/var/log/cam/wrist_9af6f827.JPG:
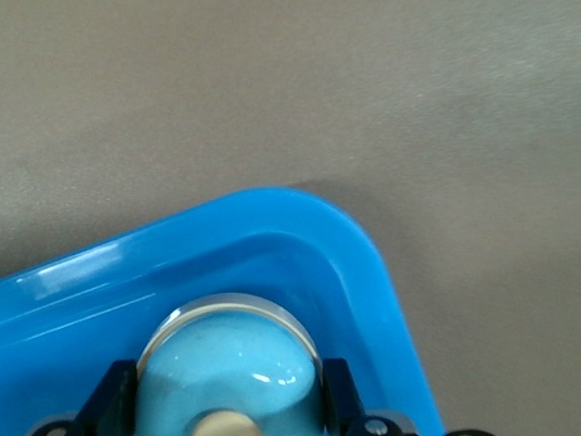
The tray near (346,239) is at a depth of 147 millimetres.
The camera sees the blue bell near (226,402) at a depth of 137 millimetres.
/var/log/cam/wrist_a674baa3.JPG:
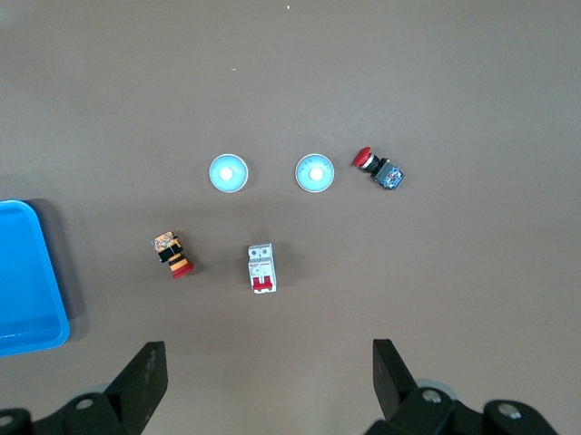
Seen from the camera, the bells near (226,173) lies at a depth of 562 millimetres.
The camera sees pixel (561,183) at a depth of 594 millimetres.
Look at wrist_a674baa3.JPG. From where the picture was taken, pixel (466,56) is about 559 millimetres away.
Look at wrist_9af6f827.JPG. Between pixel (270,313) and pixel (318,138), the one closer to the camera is pixel (270,313).
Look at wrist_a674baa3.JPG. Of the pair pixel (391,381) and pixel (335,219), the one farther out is pixel (335,219).
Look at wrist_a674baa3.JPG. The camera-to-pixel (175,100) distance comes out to 569 millimetres.
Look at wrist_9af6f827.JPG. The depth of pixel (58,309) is 157 millimetres.
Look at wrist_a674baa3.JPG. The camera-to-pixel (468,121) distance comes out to 576 millimetres.
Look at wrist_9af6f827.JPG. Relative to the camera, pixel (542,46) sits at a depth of 171 millimetres.
